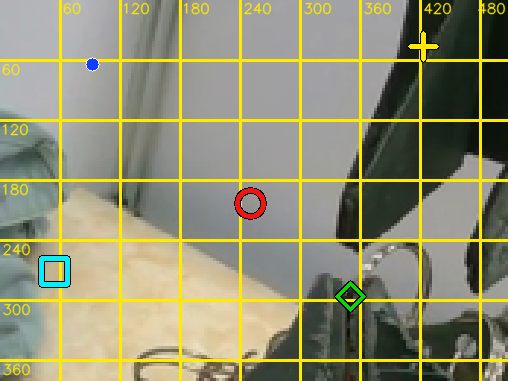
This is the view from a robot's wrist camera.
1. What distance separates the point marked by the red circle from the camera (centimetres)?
87.9 cm
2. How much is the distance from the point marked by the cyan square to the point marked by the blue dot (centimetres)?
25.3 cm
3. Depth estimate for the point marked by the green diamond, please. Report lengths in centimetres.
13.0 cm
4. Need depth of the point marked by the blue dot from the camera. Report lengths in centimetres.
86.8 cm
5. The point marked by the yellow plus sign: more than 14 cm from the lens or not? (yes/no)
yes
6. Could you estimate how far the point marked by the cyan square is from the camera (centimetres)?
72.6 cm
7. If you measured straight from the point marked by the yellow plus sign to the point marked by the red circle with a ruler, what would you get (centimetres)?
70.0 cm
